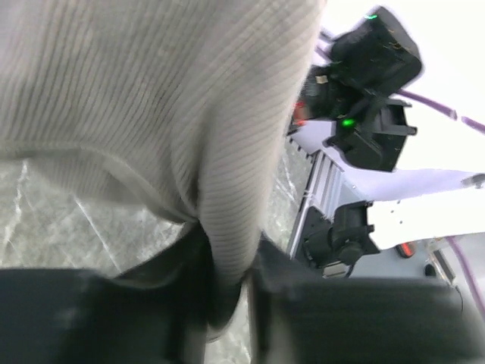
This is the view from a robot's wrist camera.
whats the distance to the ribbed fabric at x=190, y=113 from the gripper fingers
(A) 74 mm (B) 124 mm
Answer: (A) 74 mm
